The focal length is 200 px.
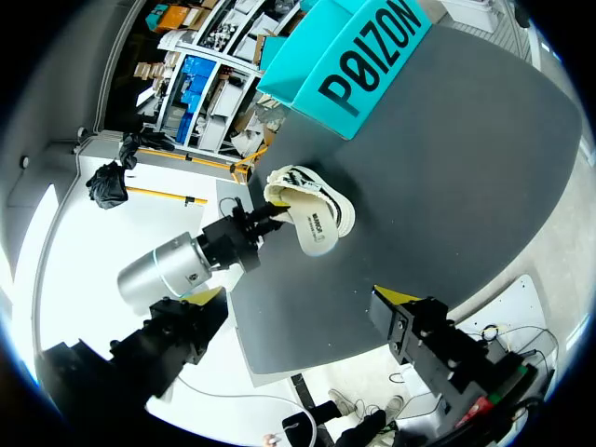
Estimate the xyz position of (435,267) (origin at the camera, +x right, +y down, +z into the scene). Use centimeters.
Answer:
(19.0, 6.5, 22.1)

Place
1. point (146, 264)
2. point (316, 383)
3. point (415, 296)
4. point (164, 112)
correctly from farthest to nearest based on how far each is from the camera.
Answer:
point (164, 112), point (316, 383), point (146, 264), point (415, 296)

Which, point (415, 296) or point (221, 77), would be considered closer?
point (415, 296)

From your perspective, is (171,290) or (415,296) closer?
(415,296)

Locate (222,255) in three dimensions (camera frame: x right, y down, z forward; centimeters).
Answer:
(-13.3, 5.9, 31.6)

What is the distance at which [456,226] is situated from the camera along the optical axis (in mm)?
203

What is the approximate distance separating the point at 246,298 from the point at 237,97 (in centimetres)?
215.1

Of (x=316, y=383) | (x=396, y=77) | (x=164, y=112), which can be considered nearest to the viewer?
(x=396, y=77)

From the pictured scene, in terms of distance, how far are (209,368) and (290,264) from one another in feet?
4.503

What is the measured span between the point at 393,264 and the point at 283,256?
0.989 feet

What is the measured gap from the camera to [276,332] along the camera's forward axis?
494mm

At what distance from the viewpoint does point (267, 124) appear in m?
1.951

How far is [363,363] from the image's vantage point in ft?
3.344

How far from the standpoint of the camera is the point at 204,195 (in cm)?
213.1

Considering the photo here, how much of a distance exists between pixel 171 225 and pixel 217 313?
2.045m

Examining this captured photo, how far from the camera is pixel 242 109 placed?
2.262 m

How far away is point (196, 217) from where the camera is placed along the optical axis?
1.941 meters

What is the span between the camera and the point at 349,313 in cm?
32.3

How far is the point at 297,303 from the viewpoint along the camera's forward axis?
1.444ft

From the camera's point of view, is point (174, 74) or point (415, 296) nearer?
point (415, 296)

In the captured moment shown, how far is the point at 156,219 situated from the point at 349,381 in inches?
89.55

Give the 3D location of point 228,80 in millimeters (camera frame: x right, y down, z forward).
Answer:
(-831, -1652, 1748)

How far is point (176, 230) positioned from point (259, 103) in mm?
1568
